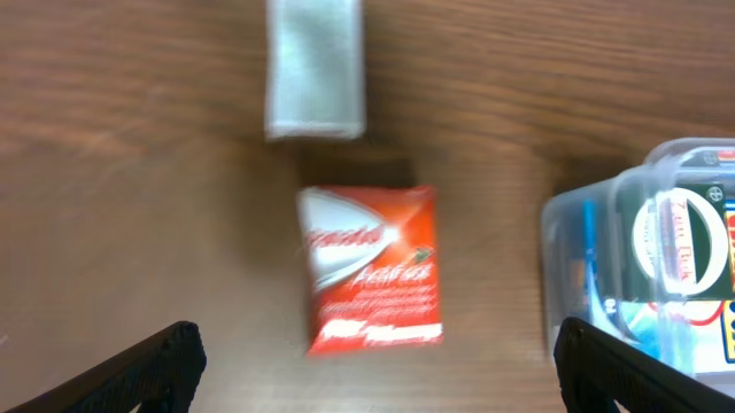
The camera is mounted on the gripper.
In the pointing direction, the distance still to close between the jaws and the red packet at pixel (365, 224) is 10 centimeters.
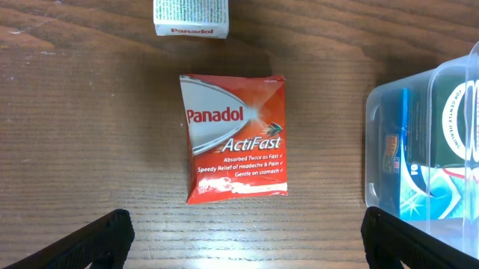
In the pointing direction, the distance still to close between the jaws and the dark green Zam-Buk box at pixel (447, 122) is 7 centimeters.
